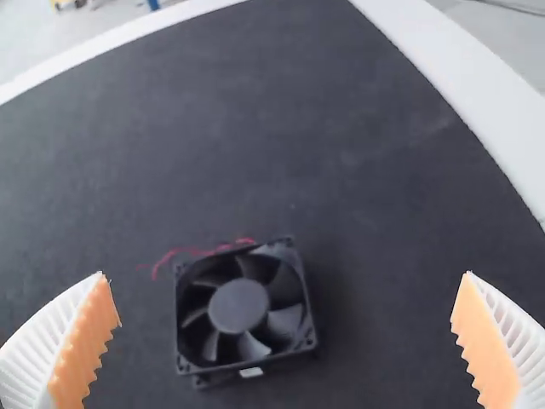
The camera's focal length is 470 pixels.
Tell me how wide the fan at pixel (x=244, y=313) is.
0.089 m.

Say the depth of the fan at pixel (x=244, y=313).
0.302 m.

